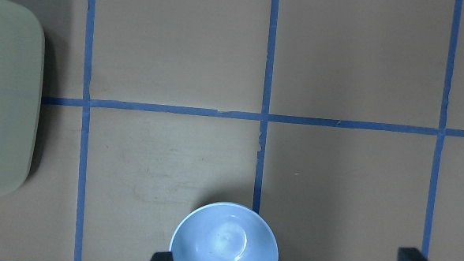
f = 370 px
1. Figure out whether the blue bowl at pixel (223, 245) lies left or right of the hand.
left
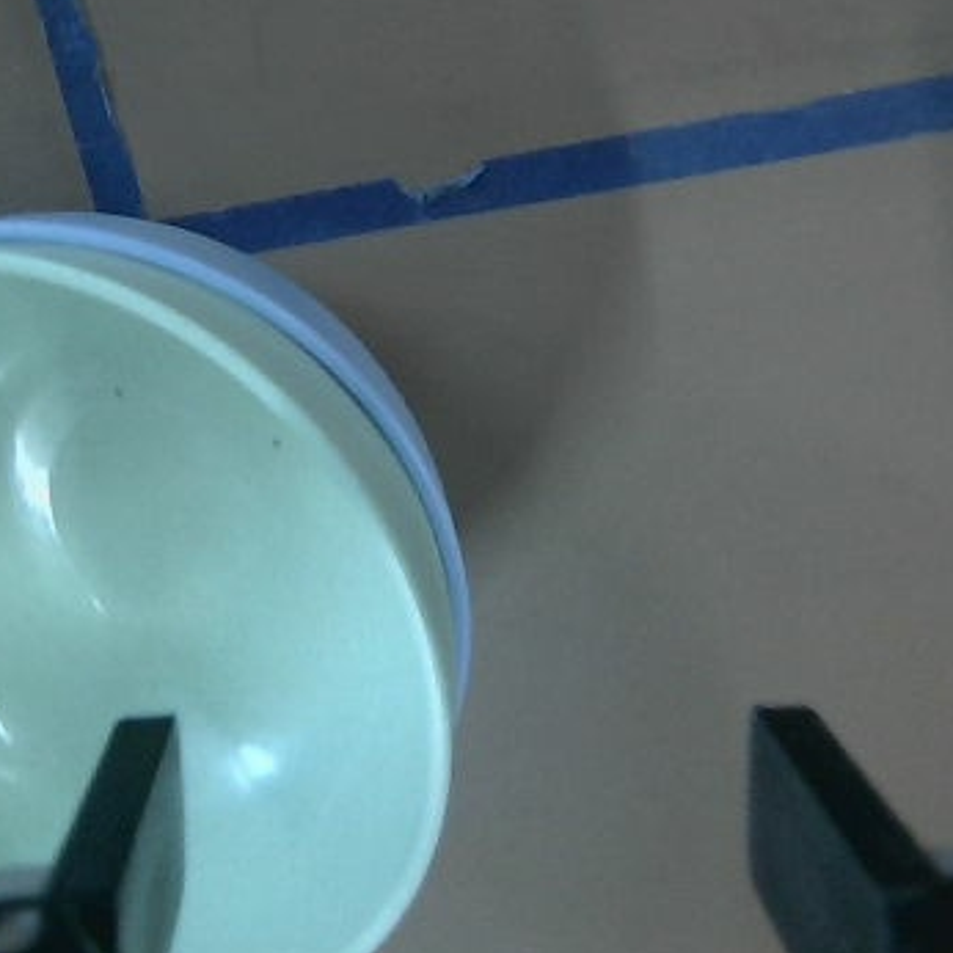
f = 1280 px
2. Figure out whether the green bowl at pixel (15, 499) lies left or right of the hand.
left
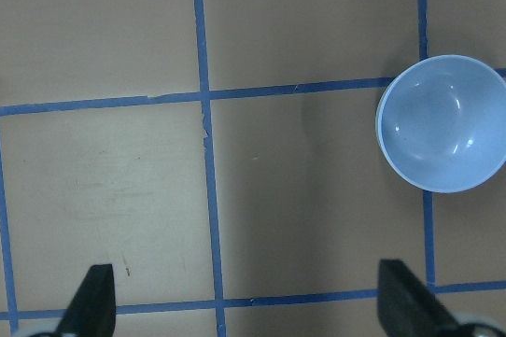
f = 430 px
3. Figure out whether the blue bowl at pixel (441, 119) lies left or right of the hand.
right
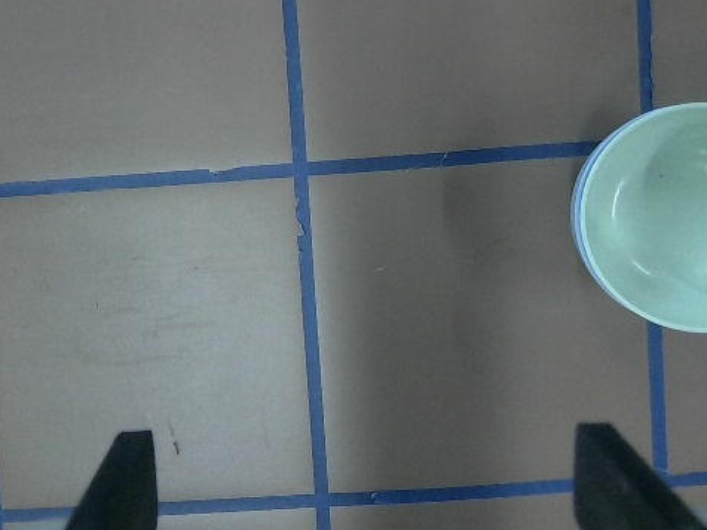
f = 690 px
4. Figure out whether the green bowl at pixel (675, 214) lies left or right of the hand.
right
